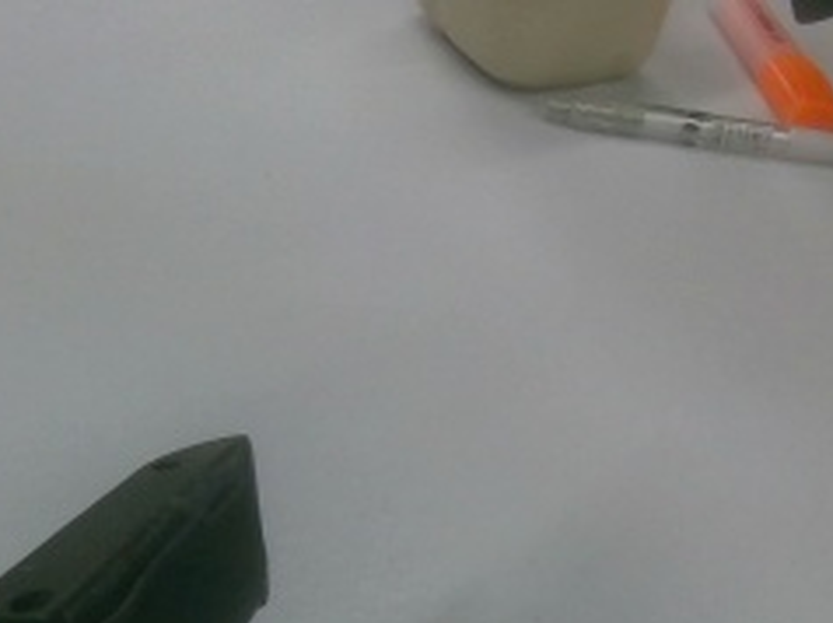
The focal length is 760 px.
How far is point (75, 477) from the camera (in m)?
0.151
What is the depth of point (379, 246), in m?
0.214
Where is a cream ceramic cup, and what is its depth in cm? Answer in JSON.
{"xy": [537, 43], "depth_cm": 26.6}
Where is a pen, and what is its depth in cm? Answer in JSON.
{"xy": [663, 124], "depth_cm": 27.7}
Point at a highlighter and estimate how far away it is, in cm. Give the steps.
Location: (796, 89)
Edges: (752, 83), (799, 52)
Size in pixels = sqrt((799 - 752)^2 + (83 - 52)^2) = 56 px
Physical size ≈ 2.4 cm
Distance = focal length * physical size / size in pixels = 760 * 2.4 / 56 = 32.6 cm
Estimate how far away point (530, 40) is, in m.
0.265
